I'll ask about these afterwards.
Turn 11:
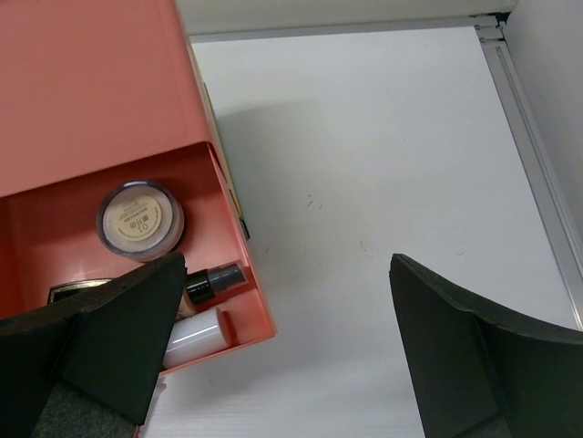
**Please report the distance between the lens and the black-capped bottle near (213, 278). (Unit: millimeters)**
262 mm

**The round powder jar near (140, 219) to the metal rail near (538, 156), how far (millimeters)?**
521 mm

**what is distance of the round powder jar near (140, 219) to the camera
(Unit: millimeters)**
274 mm

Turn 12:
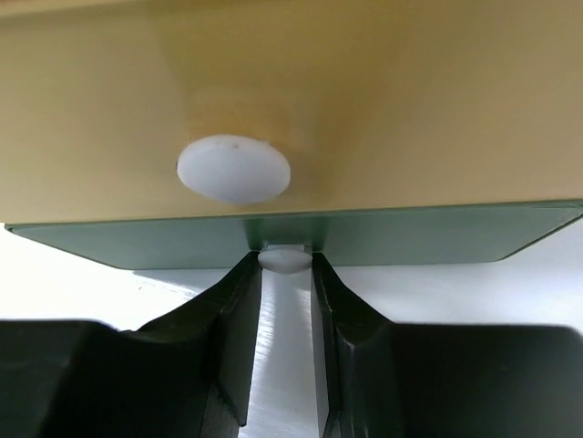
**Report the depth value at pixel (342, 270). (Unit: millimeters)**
172 mm

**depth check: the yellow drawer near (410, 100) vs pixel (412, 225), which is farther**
pixel (412, 225)

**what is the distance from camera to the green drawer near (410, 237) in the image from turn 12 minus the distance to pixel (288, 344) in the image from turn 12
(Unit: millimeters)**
-37 mm

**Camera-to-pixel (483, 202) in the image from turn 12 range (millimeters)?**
96 mm

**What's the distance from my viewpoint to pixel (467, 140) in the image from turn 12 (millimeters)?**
73 mm

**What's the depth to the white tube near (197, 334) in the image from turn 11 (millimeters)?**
244 mm

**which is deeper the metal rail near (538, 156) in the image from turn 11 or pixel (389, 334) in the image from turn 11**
the metal rail near (538, 156) in the image from turn 11

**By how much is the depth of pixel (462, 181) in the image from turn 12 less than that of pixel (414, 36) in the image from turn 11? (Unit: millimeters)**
488 mm

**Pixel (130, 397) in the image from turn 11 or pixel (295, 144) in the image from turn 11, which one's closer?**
pixel (130, 397) in the image from turn 11

